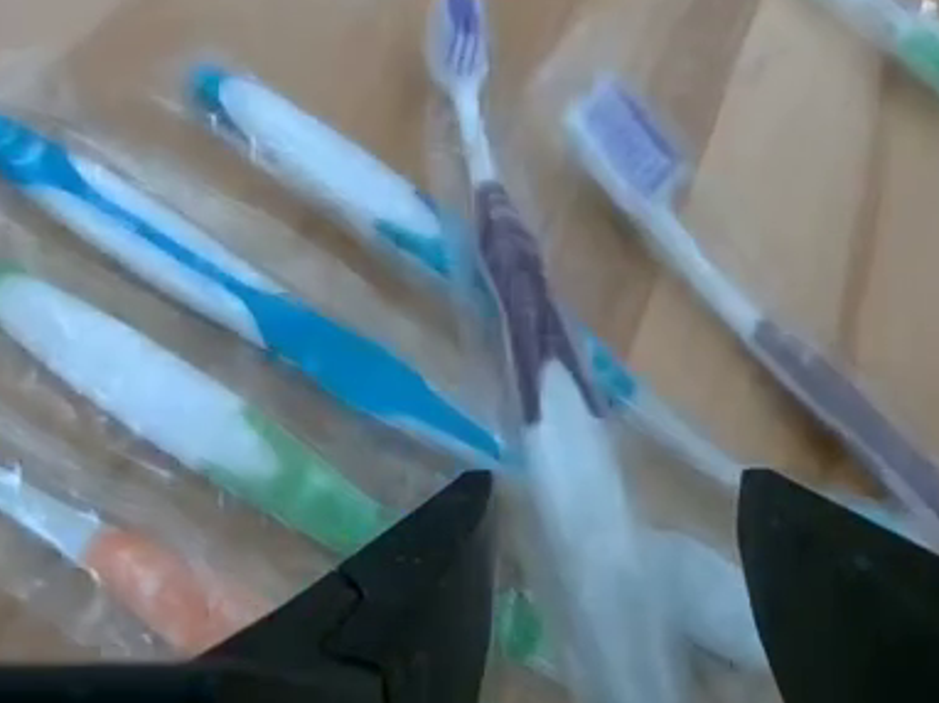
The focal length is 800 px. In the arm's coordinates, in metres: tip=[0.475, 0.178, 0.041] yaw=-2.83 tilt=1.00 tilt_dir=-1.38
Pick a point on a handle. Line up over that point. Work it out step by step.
Handle: pixel (192, 605)
Where the gripper would land: (595, 528)
Gap right in the image ≈ -0.058 m
Gap up in the image ≈ -0.010 m
Image right, in the arm's axes = (cos(yaw), sin(yaw)) = (cos(-2.83), sin(-2.83)) = (-0.952, -0.307)
Image up, in the arm's axes = (-sin(yaw), cos(yaw)) = (0.307, -0.952)
Move = gap right · image right + gap up · image up = -0.058 · (-0.952, -0.307) + (-0.010) · (0.307, -0.952) = (0.052, 0.027) m
Target = tip + move = (0.475, 0.178) + (0.052, 0.027) = (0.527, 0.205) m
Length of the move = √(0.052² + 0.027²) = 0.059 m
Lined up to begin with (within 0.02 m)? 0.059 ≥ 0.02, so no
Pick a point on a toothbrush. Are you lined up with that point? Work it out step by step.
Toothbrush: pixel (82, 192)
Where the gripper would land: (595, 528)
Gap right in the image ≈ -0.095 m
Gap up in the image ≈ 0.064 m
Image right, in the arm's axes = (cos(yaw), sin(yaw)) = (cos(-2.83), sin(-2.83)) = (-0.952, -0.307)
Image up, in the arm's axes = (-sin(yaw), cos(yaw)) = (0.307, -0.952)
Move = gap right · image right + gap up · image up = -0.095 · (-0.952, -0.307) + 0.064 · (0.307, -0.952) = (0.110, -0.032) m
Target = tip + move = (0.475, 0.178) + (0.110, -0.032) = (0.585, 0.146) m
Length of the move = √(0.110² + (-0.032)²) = 0.115 m
Lined up (within 0.02 m)? 0.115 ≥ 0.02, so no
